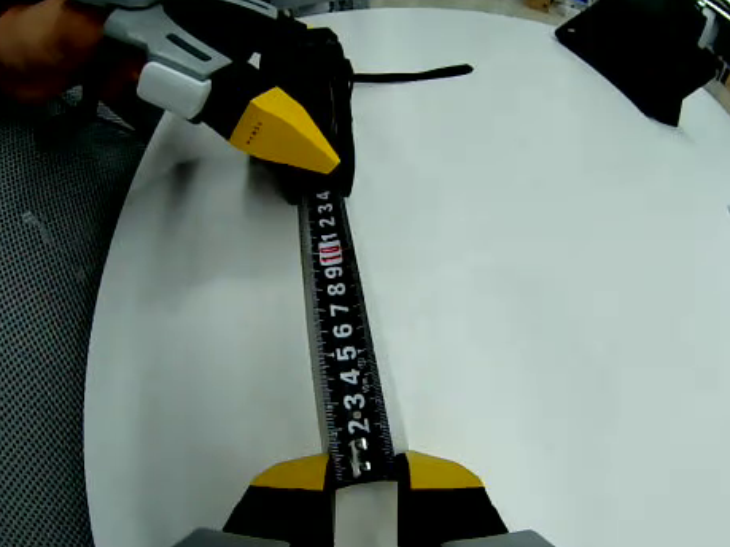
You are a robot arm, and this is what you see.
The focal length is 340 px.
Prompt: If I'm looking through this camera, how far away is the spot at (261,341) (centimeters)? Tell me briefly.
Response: Roughly 15.1cm from the viewpoint.

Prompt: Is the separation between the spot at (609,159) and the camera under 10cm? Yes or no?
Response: No

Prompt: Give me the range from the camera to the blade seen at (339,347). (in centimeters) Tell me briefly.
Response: About 12.5cm from the camera.

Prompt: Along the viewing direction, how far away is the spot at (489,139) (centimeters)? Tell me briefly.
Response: Maybe 21.5cm.

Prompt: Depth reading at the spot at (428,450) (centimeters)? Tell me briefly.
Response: Maybe 12.5cm.

